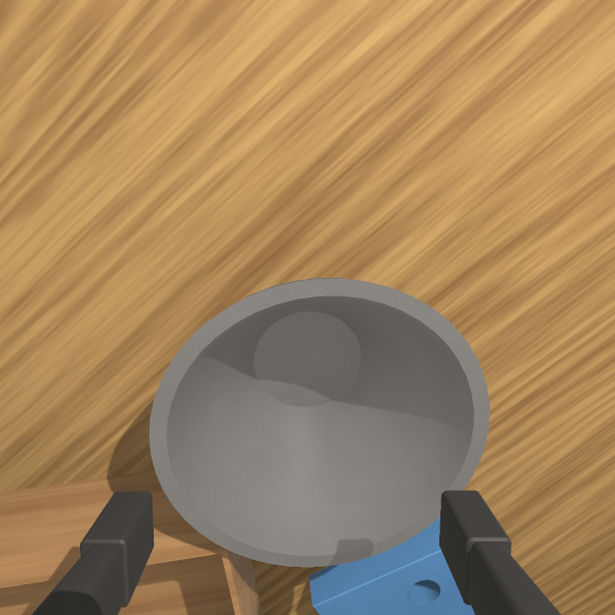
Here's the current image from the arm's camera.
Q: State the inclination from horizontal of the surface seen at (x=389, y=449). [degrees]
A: 62°
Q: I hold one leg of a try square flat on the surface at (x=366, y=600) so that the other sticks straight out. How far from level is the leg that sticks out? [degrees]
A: 90°
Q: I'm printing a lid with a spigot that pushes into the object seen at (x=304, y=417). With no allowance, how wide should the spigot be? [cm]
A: 8.5 centimetres
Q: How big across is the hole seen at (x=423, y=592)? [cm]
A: 1.4 centimetres
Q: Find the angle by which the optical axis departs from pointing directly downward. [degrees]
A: 23°
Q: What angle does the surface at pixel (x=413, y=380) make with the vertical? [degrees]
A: 28°
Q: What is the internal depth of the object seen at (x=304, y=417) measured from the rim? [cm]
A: 4.6 centimetres
